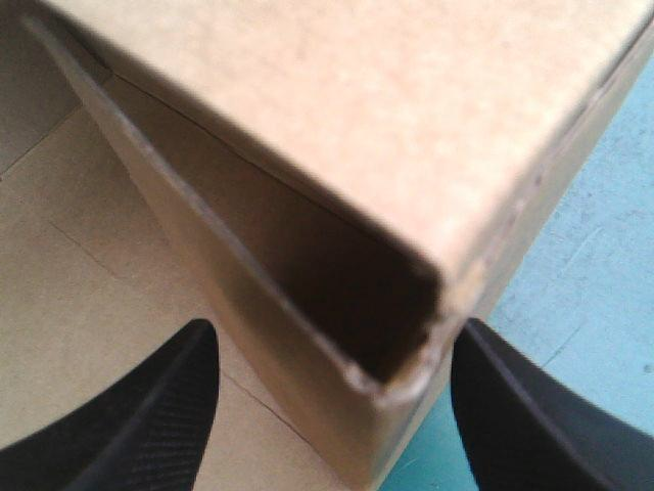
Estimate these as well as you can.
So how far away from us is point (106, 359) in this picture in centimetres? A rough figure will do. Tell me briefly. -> The distance between the lens and point (106, 359) is 27 cm.
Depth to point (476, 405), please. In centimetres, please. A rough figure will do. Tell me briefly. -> Point (476, 405) appears at a camera distance of 10 cm.
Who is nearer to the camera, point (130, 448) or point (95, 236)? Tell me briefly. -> Looking at point (130, 448) and point (95, 236), the camera sits closer to point (130, 448).
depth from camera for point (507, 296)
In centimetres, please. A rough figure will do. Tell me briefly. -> In this image, the depth of point (507, 296) is roughly 25 cm.
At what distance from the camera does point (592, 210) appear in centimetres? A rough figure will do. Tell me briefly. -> Looking through the camera, point (592, 210) is about 26 cm away.
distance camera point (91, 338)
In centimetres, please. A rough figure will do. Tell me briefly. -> The camera is separated from point (91, 338) by 27 cm.
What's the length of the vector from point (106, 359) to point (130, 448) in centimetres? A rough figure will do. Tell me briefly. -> The real-world distance between point (106, 359) and point (130, 448) is approximately 21 cm.
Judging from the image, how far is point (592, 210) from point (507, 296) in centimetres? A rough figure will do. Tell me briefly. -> Taking depth into account, point (592, 210) and point (507, 296) are 7 cm apart.
